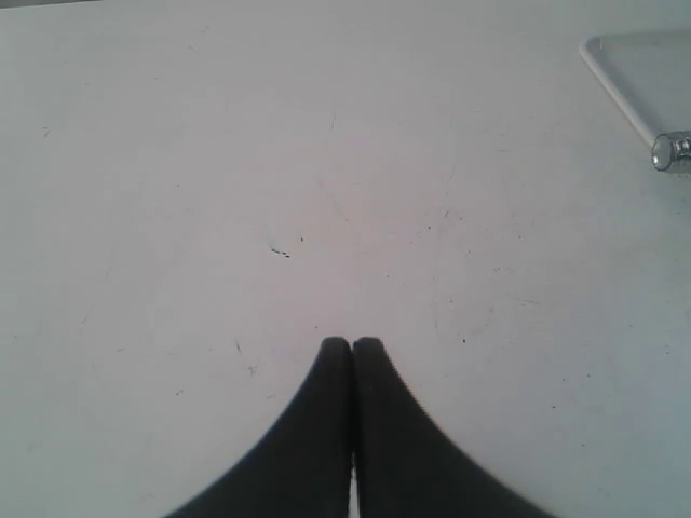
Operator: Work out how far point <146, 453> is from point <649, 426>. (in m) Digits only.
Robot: 0.224
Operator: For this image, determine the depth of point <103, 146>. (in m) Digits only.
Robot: 0.403
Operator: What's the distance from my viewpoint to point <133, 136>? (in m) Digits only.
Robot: 0.409
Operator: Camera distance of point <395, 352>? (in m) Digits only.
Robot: 0.270
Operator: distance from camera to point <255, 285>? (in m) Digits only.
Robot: 0.303
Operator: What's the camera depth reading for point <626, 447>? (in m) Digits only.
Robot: 0.233
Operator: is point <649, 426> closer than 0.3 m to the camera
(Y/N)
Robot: Y
